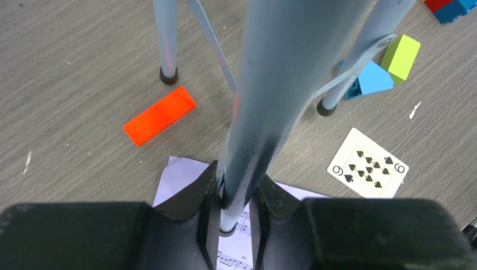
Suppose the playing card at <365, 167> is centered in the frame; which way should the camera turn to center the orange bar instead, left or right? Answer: left
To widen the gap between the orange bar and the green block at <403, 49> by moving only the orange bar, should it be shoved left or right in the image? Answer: left
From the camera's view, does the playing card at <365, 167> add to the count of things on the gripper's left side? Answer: no
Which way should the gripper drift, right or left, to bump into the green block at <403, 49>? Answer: right
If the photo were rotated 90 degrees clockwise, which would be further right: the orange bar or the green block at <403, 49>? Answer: the green block
